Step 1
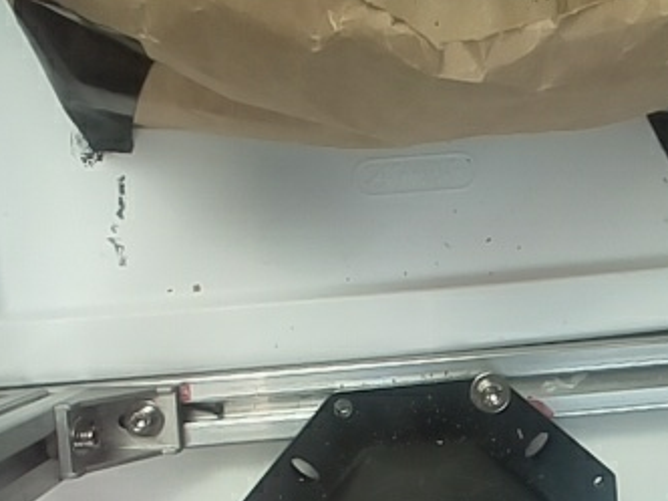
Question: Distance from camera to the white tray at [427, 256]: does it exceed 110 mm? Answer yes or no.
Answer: yes

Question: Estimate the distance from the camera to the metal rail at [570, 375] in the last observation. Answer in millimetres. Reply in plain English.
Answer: Somewhere near 253 mm.

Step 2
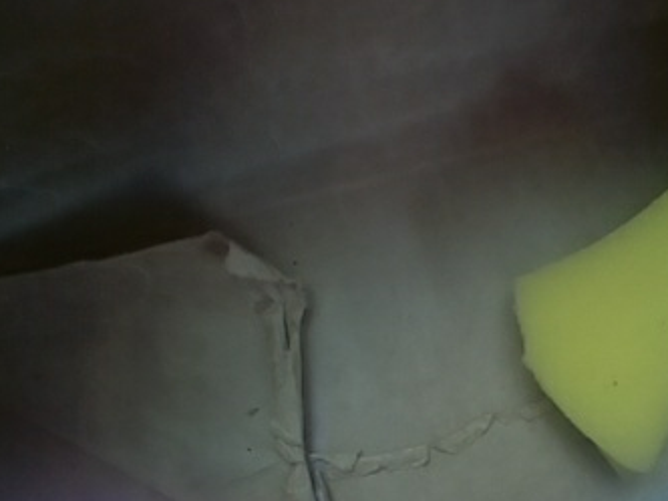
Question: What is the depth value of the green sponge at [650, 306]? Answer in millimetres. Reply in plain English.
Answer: Around 115 mm.

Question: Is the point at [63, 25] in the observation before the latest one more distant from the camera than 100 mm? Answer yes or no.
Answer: yes

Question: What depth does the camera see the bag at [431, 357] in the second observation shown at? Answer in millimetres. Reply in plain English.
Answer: Approximately 145 mm.

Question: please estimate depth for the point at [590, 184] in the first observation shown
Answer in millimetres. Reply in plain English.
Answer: 256 mm from the camera.

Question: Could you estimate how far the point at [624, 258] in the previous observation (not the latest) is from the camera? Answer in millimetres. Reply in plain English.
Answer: Estimated at 253 mm.

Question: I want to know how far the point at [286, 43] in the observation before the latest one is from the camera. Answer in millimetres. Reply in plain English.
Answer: Somewhere near 146 mm.

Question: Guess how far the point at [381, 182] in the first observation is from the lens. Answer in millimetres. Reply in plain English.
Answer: Estimated at 259 mm.

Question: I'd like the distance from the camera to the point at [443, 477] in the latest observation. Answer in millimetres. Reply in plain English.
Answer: It's about 139 mm away.

